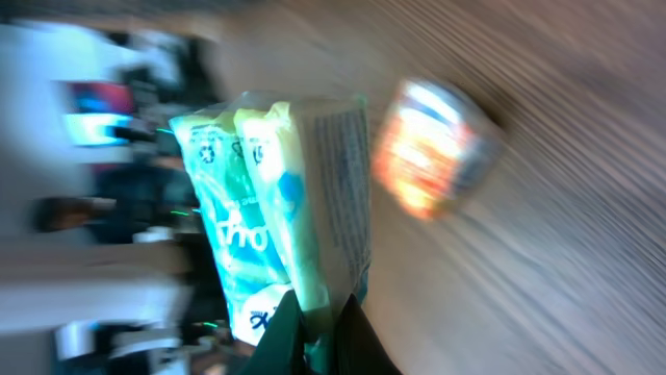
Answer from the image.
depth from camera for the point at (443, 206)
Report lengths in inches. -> 8.4 in.
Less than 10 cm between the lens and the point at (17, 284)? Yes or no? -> No.
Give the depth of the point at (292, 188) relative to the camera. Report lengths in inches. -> 2.9 in.
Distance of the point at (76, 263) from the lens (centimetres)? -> 26.4 cm.
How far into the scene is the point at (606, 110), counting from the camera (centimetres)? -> 14.5 cm.
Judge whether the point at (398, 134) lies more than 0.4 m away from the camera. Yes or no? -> No.
